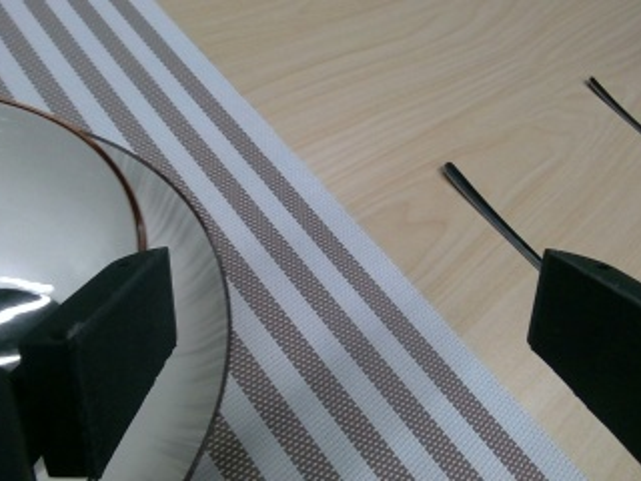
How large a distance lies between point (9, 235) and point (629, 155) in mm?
371

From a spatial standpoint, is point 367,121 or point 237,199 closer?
point 237,199

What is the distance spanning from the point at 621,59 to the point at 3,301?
475 millimetres

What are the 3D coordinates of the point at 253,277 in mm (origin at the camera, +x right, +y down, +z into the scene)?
(-31, 17, 198)

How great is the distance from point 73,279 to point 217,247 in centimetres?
6.2

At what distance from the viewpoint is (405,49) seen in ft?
1.04

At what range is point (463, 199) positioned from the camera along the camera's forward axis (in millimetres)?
252

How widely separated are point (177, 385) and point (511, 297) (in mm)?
167

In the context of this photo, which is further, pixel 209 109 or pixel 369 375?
pixel 209 109

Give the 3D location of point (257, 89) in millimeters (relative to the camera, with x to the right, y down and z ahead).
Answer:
(-38, -91, 262)

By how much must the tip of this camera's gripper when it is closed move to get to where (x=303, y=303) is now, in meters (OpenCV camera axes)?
(-0.016, 0.021, 0.083)

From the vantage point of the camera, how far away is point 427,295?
214 mm

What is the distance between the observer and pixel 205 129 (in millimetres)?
237

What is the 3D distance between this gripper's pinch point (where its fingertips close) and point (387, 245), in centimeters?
11.3

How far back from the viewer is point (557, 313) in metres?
0.09

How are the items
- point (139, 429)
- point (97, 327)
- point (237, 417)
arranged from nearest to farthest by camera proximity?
point (97, 327) → point (139, 429) → point (237, 417)

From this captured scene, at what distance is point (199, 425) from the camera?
0.14 meters

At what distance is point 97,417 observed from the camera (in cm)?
6.5

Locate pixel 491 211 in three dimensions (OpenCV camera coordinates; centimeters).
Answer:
(9.9, -1.7, 25.2)

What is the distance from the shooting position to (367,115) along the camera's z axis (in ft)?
0.89

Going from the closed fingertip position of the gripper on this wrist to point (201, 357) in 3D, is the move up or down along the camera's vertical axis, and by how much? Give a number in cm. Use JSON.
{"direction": "down", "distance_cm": 3.4}

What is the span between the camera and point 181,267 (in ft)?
0.58

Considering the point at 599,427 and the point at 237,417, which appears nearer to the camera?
the point at 237,417

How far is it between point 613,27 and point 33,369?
1.694 ft

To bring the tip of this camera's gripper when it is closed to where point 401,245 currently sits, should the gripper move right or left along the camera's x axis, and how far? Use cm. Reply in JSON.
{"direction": "right", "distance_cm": 3.4}

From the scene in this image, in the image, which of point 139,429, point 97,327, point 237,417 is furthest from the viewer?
point 237,417

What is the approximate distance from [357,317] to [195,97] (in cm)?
15.5
